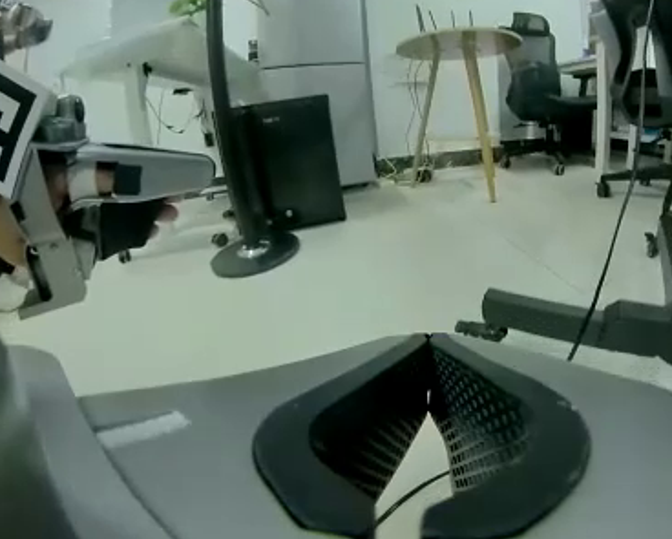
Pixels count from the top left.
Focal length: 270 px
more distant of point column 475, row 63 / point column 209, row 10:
Point column 475, row 63.
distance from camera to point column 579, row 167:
121.6 cm.
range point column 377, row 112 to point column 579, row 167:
141.5 cm.
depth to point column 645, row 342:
20.2 cm.
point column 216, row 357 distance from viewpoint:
56.2 cm.
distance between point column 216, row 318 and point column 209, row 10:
83.3 cm.
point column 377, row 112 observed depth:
154.0 cm.
